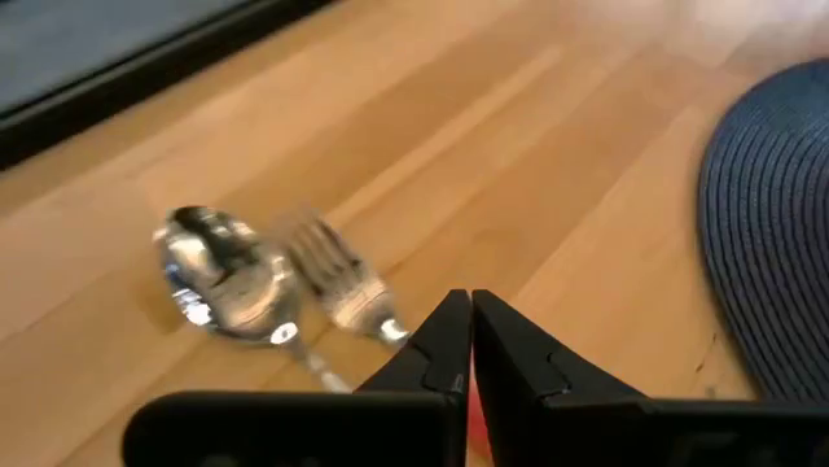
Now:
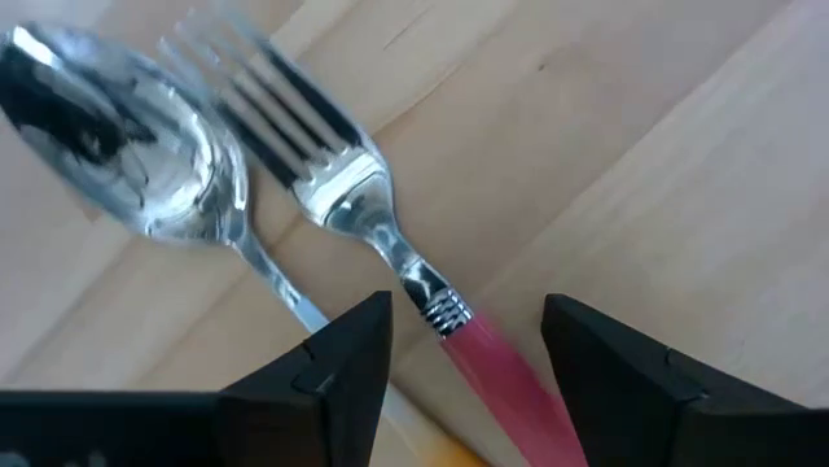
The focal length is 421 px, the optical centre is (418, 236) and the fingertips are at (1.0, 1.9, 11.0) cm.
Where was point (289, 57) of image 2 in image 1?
[333, 227]
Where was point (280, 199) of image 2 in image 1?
[316, 315]
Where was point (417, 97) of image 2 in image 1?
[405, 255]
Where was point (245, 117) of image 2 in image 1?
[303, 260]
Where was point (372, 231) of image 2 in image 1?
[380, 329]
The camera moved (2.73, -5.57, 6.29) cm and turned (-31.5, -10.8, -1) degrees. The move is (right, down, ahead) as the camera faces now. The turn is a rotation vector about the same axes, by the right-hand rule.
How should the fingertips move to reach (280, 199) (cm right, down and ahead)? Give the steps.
Match in image 1: (316, 315)
Lens distortion: small
With the camera's turn undone = (316, 315) rotated by (31.5, 10.8, 1) degrees = (397, 75)
Parallax in y = 75 - 199 = -124 px
Pixels from centre = 75 - 236 = -161 px
Depth = (focal length * move down - pixels from centre * move ahead) / parallax = (421 * (-5.57) - (-161) * 6.29) / (-124) = (-2344.97 - (-1012.69)) / (-124) = -1332.28 / (-124) = 10.7 cm
Right of the camera = (x - centre x) * depth / focal length = (280 - 418) * 10.7 / 421 = -3.5 cm
Down from the camera = (y - centre y) * depth / focal length = (199 - 236) * 10.7 / 421 = -0.9 cm
Offset = (right, down, depth) - fingertips = (-3.5, -0.9, 10.7) - (1.0, 1.9, 11.0) = (-4.5, -2.8, -0.3) cm
If I closed now, would that point be between the fingertips? no
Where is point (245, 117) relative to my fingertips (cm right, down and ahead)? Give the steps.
Match in image 1: (303, 260)
Lens distortion: small
With the camera's turn undone = (303, 260) rotated by (31.5, 10.8, 1) degrees = (379, 11)
Parallax in x = 379 - 245 = 134 px
Pixels from centre = 379 - 418 = -39 px
Depth = (focal length * move right - pixels from centre * move ahead) / parallax = (421 * 2.73 - (-39) * 6.29) / 134 = (1149.33 - (-245.31)) / 134 = 1394.64 / 134 = 10.4 cm
Right of the camera = (x - centre x) * depth / focal length = (245 - 418) * 10.4 / 421 = -4.3 cm
Down from the camera = (y - centre y) * depth / focal length = (117 - 236) * 10.4 / 421 = -2.9 cm
Offset = (right, down, depth) - fingertips = (-4.3, -2.9, 10.4) - (1.0, 1.9, 11.0) = (-5.3, -4.8, -0.6) cm
If I closed now, would that point be between the fingertips? no
